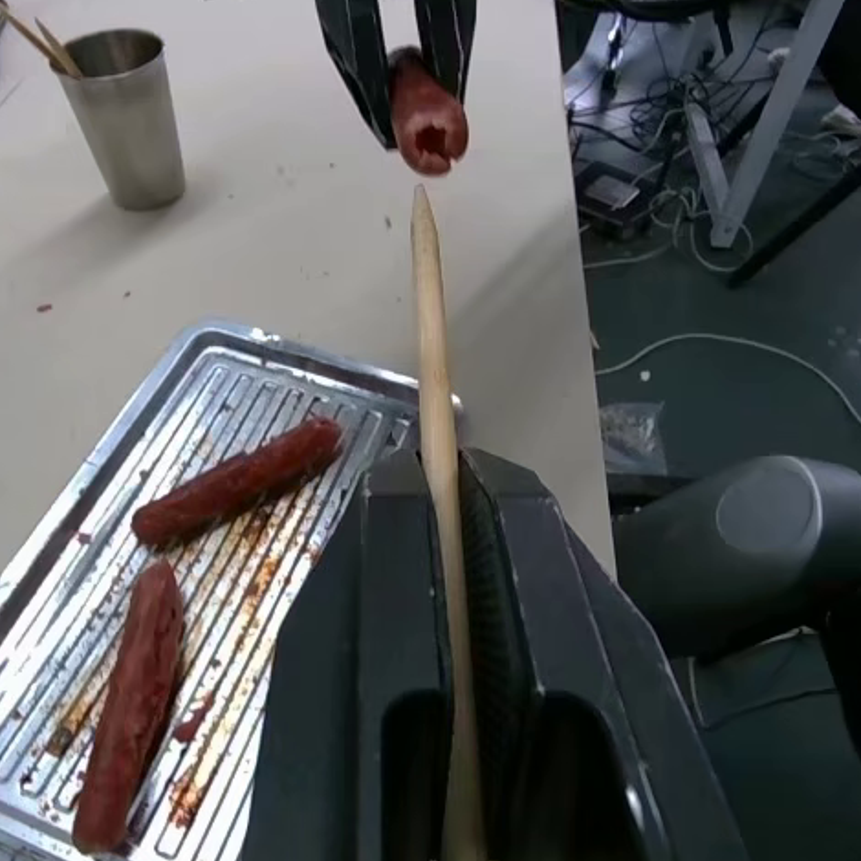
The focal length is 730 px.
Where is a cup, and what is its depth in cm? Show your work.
Pixel: (119, 114)
Opposite edges: (82, 128), (172, 112)
Size in pixels = sqrt((172 - 82)^2 + (128 - 112)^2) = 91 px
Real size ≈ 5.0 cm
Depth = focal length * real size / size in pixels = 730 * 5.0 / 91 = 40.1 cm
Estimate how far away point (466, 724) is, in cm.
7.1
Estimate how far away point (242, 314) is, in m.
0.38
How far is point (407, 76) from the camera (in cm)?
19.4
